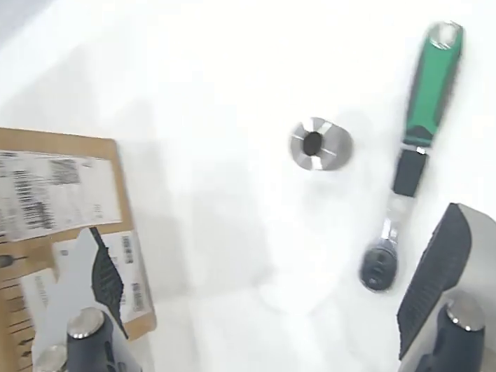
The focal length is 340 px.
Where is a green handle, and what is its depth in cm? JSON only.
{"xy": [441, 54], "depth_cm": 22.7}
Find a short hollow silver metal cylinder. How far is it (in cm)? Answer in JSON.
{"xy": [319, 143], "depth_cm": 24.9}
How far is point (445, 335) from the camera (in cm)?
7.2
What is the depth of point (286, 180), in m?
0.315
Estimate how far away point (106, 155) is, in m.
0.381
